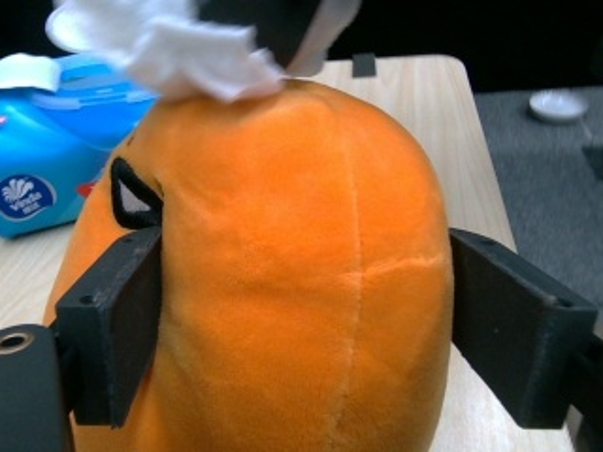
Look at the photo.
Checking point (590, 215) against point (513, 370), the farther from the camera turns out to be point (590, 215).
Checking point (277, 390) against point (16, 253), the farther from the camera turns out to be point (16, 253).
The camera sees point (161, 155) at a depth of 7.7cm.
